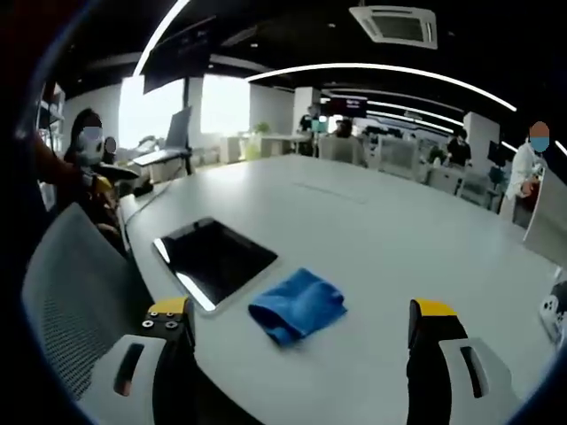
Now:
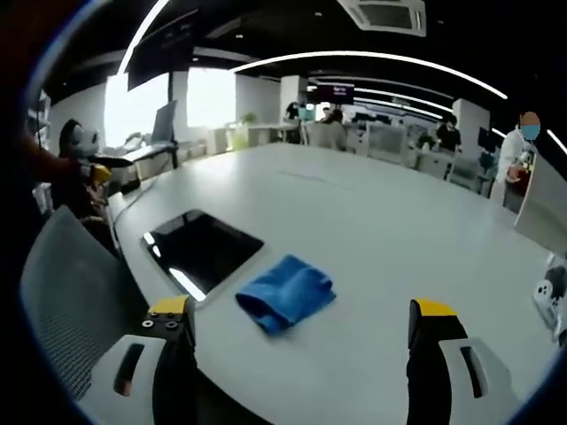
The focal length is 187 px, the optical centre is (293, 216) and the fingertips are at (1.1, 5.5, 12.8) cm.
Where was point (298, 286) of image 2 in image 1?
[311, 300]
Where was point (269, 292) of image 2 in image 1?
[283, 304]
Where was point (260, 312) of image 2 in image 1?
[271, 324]
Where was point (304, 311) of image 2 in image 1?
[316, 324]
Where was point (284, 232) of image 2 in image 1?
[297, 244]
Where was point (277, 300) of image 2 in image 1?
[290, 312]
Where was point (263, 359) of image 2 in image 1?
[273, 369]
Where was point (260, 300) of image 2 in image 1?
[273, 312]
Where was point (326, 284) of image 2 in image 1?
[338, 298]
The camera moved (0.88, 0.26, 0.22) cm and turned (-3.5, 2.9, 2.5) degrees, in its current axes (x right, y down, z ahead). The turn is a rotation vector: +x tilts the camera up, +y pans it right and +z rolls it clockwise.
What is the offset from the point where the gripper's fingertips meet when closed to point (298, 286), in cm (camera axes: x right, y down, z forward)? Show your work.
Same point in image 1: (311, 300)
Lens distortion: small
Corrected for the turn = (311, 300) rotated by (3.5, -2.9, -2.5) degrees = (304, 286)
Disparity in x = 304 - 298 = 6 px, too small to triangulate
Depth by eye ≈ 21.6 cm
Right of the camera ≈ 0.6 cm
Down from the camera ≈ 8.5 cm
Offset = (right, down, depth) - fingertips = (0.6, 8.5, 21.6) - (1.1, 5.5, 12.8) = (-0.5, 3.0, 8.8) cm
Between the fingers? no
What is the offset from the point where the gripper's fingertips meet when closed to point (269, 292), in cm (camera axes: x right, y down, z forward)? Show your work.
Same point in image 1: (283, 304)
Lens distortion: small
Corrected for the turn = (283, 304) rotated by (3.5, -2.9, -2.5) degrees = (277, 291)
Disparity in x = 277 - 269 = 8 px, too small to triangulate
Depth by eye ≈ 19.5 cm
Right of the camera ≈ -2.7 cm
Down from the camera ≈ 8.4 cm
Offset = (right, down, depth) - fingertips = (-2.7, 8.4, 19.5) - (1.1, 5.5, 12.8) = (-3.8, 2.9, 6.7) cm
Between the fingers? no
